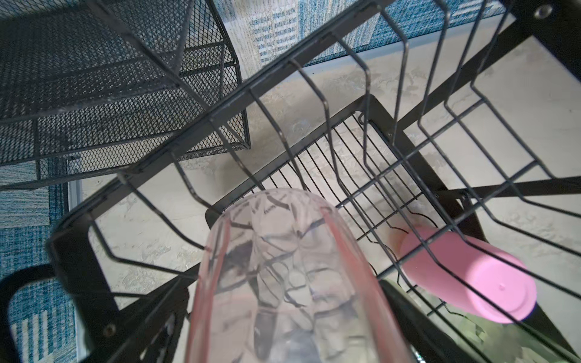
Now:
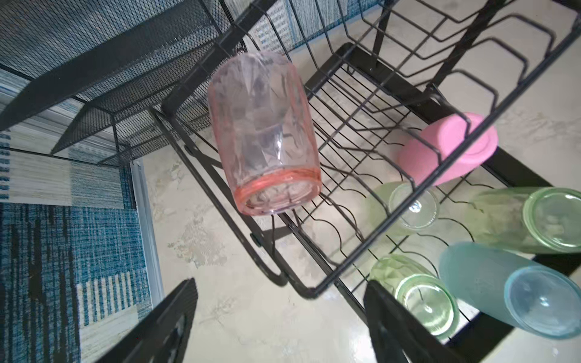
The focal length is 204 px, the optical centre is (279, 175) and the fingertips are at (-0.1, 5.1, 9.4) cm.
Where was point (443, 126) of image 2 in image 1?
[475, 265]
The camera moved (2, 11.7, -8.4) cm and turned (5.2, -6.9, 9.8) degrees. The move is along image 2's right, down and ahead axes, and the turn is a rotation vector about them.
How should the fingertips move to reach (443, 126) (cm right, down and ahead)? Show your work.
In image 1: (475, 265)
Lens distortion: small
With the camera's turn undone = (475, 265) rotated by (-5.2, 6.9, -9.8) degrees = (557, 259)
Shift in y = 259 - 126 = 133 px
Pixels from centre = 259 - 175 = 84 px
Depth = (focal length * move down - pixels from centre * move ahead) / shift = (204 * 11.7 - 84 * (-8.4)) / 133 = (2386.8 - (-705.6)) / 133 = 3092.4 / 133 = 23.3 cm
Right of the camera ~ 18.9 cm
Down from the camera ~ -5.2 cm
Offset = (right, down, depth) - fingertips = (18.9, -5.2, 23.3) - (-0.1, 5.1, 9.4) = (19.0, -10.3, 13.9) cm
Between the fingers? no
